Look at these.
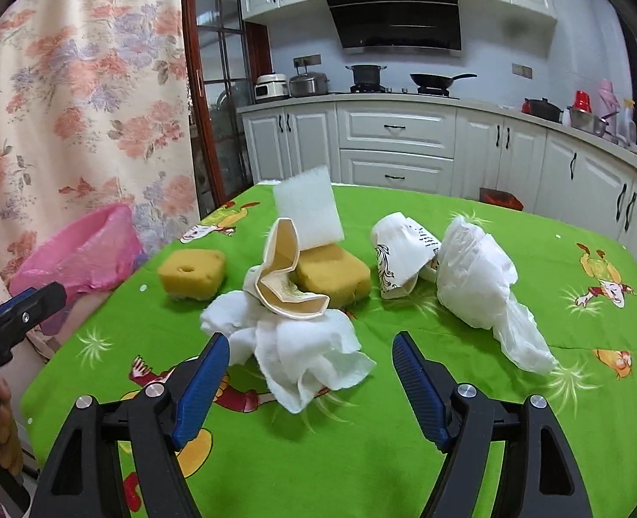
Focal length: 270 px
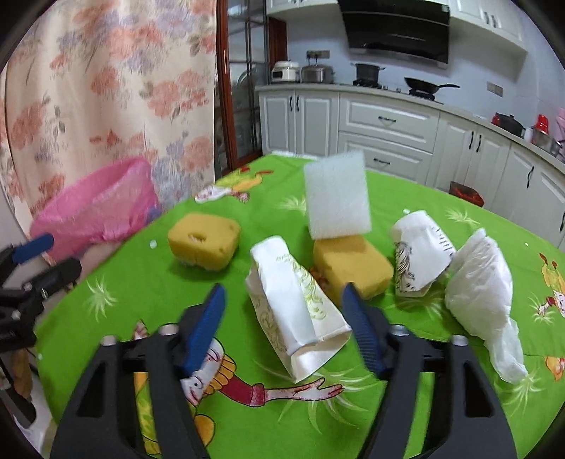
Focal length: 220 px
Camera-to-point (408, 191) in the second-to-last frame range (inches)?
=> 16.9
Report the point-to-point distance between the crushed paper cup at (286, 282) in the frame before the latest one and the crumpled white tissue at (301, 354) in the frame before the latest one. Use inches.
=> 2.2
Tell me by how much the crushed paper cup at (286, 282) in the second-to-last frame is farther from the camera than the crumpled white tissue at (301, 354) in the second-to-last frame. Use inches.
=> 1.6
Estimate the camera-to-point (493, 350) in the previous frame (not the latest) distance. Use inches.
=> 6.4
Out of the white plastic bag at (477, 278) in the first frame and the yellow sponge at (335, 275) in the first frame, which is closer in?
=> white plastic bag
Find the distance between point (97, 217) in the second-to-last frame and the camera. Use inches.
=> 14.4
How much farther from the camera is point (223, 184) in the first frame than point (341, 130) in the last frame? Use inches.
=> 22.2
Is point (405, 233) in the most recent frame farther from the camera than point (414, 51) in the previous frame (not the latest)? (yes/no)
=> No
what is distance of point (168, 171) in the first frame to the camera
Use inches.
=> 24.4
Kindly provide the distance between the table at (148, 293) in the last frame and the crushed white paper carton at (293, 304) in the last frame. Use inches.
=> 6.0
